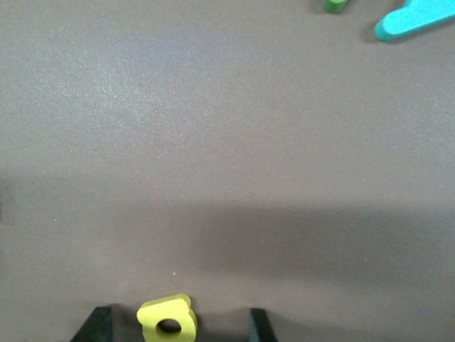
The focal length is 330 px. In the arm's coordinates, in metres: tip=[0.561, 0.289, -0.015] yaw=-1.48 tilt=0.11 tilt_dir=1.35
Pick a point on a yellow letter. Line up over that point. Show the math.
Yellow letter: pixel (169, 325)
Spot straight below the gripper: (181, 324)
Offset right in the picture ≈ -0.004 m
Offset up in the picture ≈ 0.003 m
Picture right, in the arm's axes = (cos(yaw), sin(yaw)) = (cos(-1.48), sin(-1.48)) = (0.091, -0.996)
Picture up, in the arm's axes = (-sin(yaw), cos(yaw)) = (0.996, 0.091)
Move = offset right × picture right + offset up × picture up = -0.004 × (0.091, -0.996) + 0.003 × (0.996, 0.091) = (0.003, 0.004) m
Target = tip + move = (0.561, 0.289) + (0.003, 0.004) = (0.564, 0.293) m
Distance to move = √(0.003² + 0.004²) = 0.005 m
Lined up before the move (within 0.02 m)? 0.005 < 0.02, so yes
